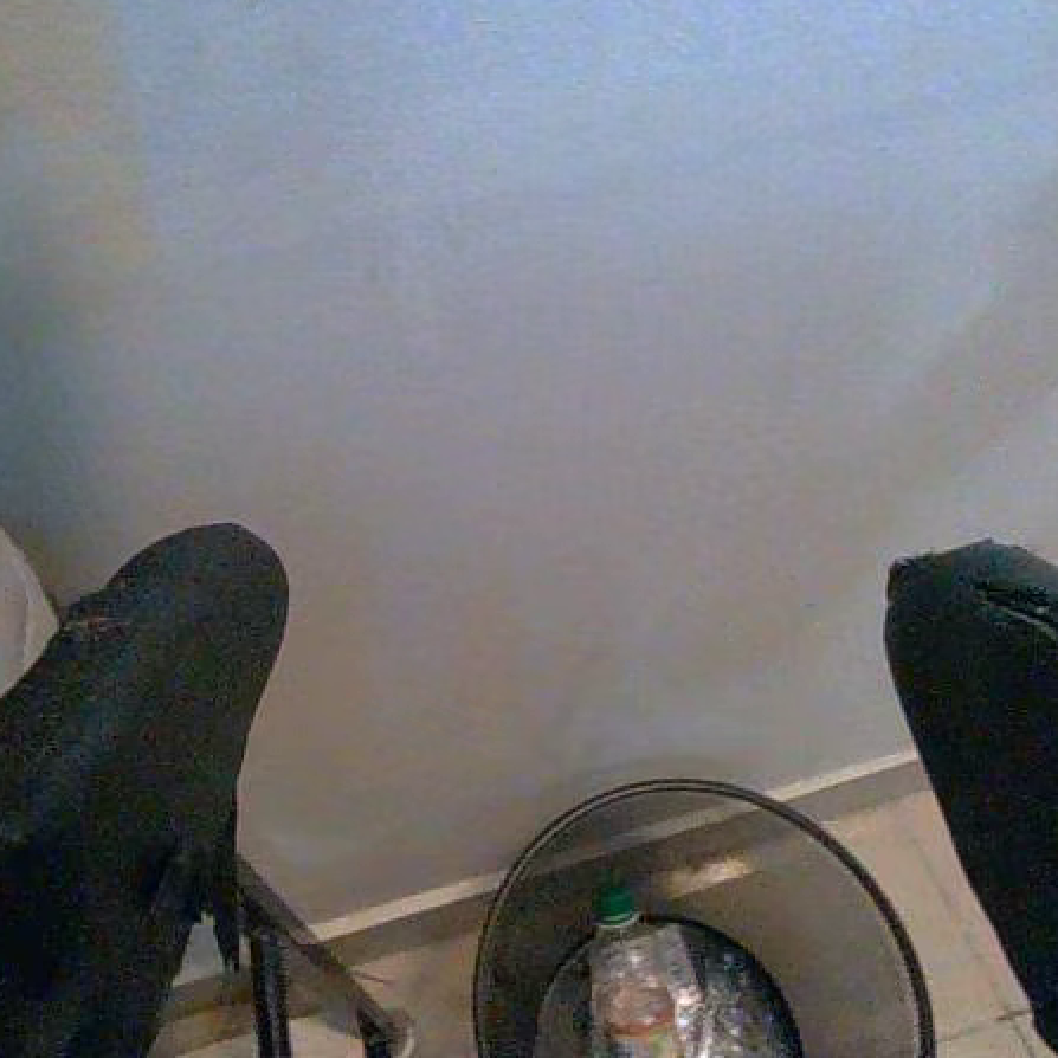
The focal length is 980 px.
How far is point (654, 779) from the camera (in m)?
0.66
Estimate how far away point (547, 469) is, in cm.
39.4
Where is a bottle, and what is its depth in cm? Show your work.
Location: (630, 1004)
Opposite edges: (593, 989), (662, 976)
Span in pixels = sqrt((662 - 593)^2 + (989 - 976)^2) = 70 px
True span: about 5.5 cm
Depth = focal length * true span / span in pixels = 980 * 5.5 / 70 = 77.0 cm
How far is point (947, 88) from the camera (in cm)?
30.3
